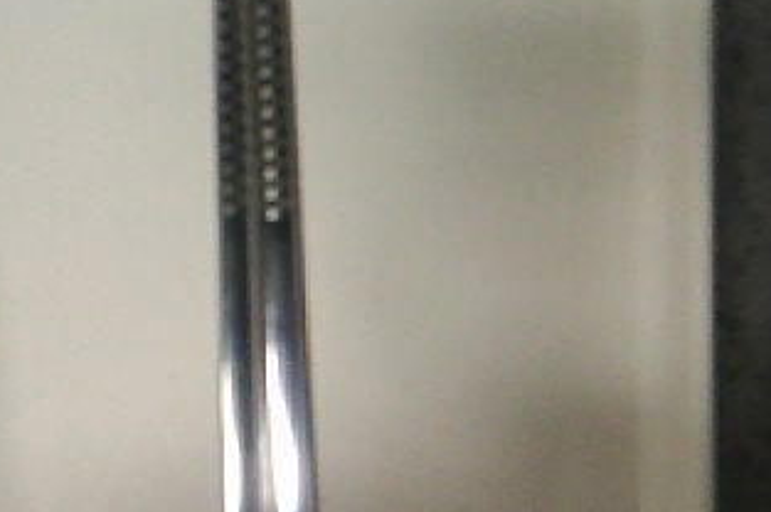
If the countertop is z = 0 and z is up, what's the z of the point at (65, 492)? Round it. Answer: 0 centimeters
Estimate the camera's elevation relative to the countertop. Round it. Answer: 20 centimeters
